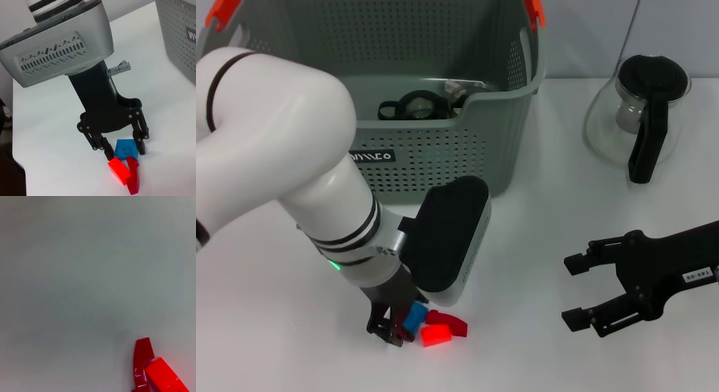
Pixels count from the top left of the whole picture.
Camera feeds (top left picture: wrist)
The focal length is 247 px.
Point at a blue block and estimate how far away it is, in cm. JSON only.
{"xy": [126, 149], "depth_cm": 35.9}
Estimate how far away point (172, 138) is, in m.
0.356
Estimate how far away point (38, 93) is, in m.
0.591
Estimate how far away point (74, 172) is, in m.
0.375
